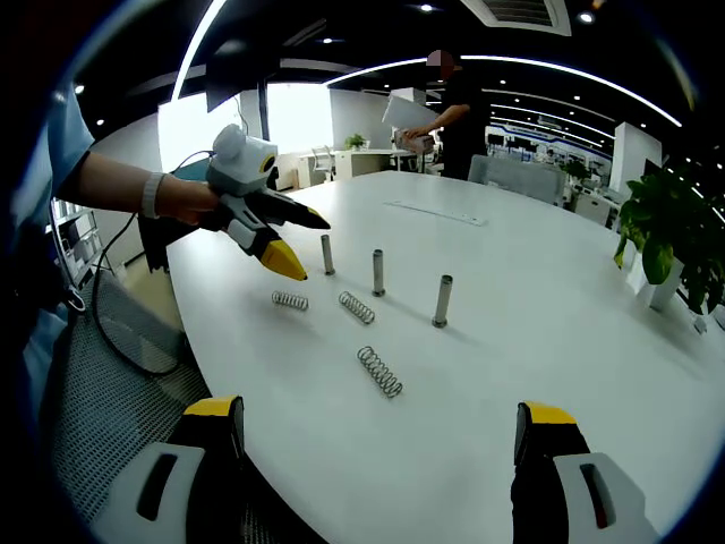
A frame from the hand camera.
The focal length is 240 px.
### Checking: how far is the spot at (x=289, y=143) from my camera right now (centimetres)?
~386.8 cm

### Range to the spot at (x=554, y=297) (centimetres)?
~27.8 cm

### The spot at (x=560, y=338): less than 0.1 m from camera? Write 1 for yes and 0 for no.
0

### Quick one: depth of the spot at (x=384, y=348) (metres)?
~0.230 m

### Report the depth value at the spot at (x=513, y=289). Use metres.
~0.298 m

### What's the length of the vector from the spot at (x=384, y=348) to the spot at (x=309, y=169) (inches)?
~180.2 in

